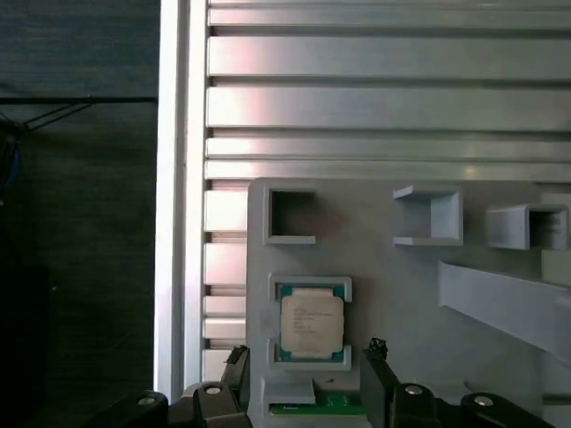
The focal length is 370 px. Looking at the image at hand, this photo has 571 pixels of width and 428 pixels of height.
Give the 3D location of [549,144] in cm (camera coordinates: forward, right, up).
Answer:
(27.9, 20.1, 5.3)

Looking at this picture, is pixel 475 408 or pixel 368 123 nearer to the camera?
pixel 475 408

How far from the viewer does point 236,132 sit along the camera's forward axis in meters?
0.283

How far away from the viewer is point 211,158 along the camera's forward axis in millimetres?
282

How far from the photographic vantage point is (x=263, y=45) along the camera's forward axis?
28.2cm

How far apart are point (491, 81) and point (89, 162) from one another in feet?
3.765

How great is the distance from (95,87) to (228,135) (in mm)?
1082

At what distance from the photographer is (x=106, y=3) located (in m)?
1.160

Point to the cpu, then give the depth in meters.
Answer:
(312, 325), 0.252 meters

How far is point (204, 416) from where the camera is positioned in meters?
0.093

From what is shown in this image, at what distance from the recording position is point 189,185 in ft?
0.914

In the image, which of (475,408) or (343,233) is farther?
(343,233)

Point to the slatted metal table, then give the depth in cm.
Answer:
[386, 109], 28.0 cm

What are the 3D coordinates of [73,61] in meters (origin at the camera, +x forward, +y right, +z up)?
(1.156, -0.673, 0.484)

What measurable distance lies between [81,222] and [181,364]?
1013 millimetres

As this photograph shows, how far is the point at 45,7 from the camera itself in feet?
3.828

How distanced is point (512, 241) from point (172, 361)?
0.835 feet

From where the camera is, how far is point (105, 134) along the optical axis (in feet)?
3.729

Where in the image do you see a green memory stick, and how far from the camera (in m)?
(317, 408), 0.242 m

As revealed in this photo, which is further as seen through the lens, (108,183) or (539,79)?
(108,183)
